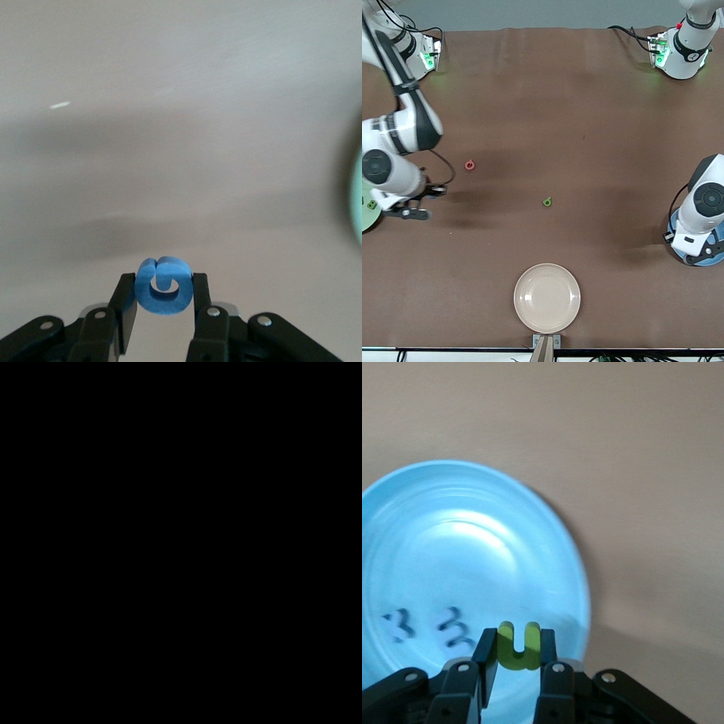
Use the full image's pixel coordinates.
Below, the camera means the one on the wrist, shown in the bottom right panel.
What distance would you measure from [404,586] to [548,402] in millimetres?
178

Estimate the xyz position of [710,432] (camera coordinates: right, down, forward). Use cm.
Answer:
(10.9, -7.2, 19.2)

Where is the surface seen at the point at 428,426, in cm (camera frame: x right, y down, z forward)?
(-8.9, -9.0, 22.6)

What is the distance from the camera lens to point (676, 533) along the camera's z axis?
19.8 cm

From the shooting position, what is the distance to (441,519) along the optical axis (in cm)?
22.0

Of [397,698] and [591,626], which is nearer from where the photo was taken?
[397,698]

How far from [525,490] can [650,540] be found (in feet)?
0.300

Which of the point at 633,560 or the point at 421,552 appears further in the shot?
the point at 421,552

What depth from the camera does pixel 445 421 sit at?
22.3 cm

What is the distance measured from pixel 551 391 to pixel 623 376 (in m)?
0.050

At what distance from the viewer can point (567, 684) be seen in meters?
0.106

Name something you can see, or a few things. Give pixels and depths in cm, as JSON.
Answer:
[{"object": "blue plate", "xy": [455, 557], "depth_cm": 22.0}]

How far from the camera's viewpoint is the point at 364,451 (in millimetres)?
236

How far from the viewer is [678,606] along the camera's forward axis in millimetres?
199

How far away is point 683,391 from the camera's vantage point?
0.194 meters

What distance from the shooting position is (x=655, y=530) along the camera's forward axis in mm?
200

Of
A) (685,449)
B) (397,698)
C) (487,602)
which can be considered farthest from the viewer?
(487,602)

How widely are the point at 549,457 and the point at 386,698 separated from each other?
0.171 m
